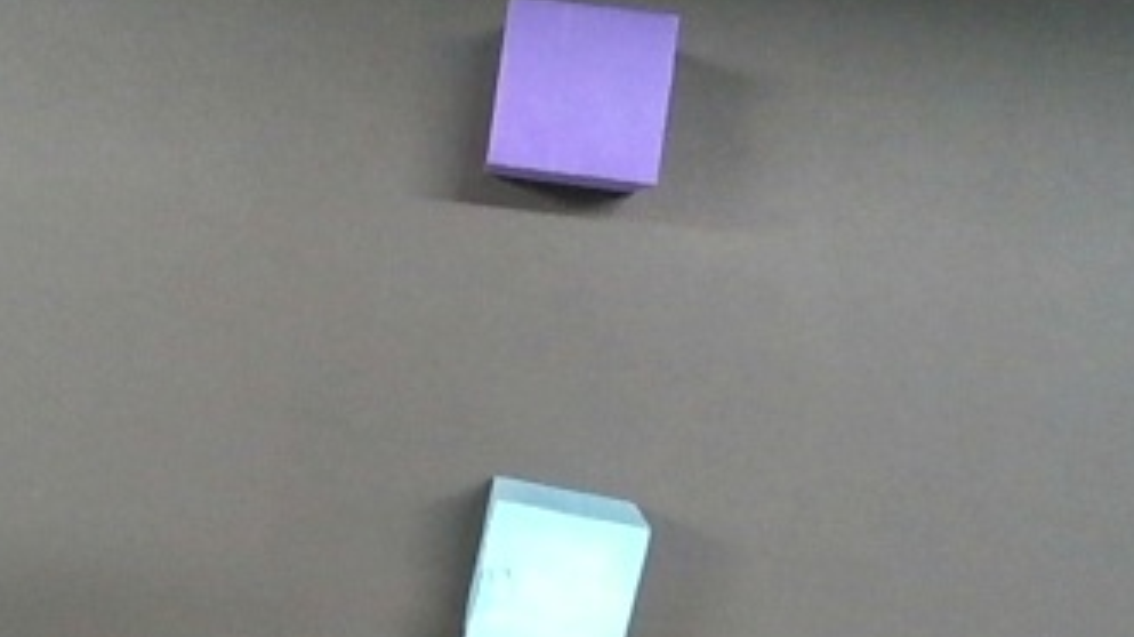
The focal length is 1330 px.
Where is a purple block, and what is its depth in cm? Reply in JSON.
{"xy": [584, 73], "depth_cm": 46.3}
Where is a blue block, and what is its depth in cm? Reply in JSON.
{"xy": [553, 594], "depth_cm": 48.7}
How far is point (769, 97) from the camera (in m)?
0.522
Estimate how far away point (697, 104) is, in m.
0.523
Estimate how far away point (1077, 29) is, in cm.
51.7
